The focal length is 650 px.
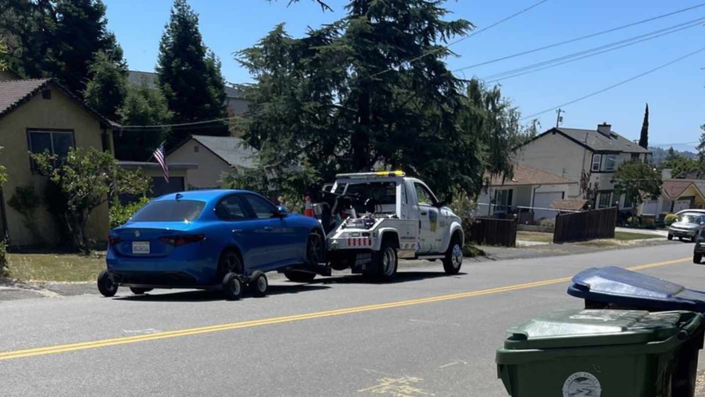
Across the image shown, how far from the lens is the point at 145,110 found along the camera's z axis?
143 feet

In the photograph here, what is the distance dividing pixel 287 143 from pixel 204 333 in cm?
1750

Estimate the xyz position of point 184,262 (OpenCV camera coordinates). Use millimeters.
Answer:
(-2417, 917, 9289)

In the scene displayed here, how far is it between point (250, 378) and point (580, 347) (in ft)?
10.4

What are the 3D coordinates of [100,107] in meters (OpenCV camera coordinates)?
(-16.90, -6.09, 43.41)

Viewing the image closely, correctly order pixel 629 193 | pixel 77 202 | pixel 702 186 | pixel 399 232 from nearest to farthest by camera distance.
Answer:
1. pixel 399 232
2. pixel 77 202
3. pixel 629 193
4. pixel 702 186

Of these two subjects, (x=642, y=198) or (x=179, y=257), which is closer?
(x=179, y=257)

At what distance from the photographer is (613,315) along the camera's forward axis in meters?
4.01

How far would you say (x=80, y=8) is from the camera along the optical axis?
46.5 meters

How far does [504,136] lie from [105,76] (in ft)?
88.2

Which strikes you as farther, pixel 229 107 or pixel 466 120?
pixel 229 107

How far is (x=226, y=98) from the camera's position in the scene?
5925 cm

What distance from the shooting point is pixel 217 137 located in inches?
1702

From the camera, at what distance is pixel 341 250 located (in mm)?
13492

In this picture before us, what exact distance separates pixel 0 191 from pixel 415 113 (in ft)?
47.8

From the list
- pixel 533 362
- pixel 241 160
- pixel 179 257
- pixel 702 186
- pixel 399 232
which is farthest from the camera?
pixel 702 186

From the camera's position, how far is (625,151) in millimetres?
59375

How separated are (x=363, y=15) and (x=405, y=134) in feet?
16.2

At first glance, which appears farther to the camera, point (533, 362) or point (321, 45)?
point (321, 45)

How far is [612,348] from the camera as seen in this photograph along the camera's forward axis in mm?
3486

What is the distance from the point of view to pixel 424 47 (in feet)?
81.9

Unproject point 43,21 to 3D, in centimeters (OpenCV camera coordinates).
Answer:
(-2144, -1224, 4481)

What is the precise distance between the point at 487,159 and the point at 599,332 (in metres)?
32.7
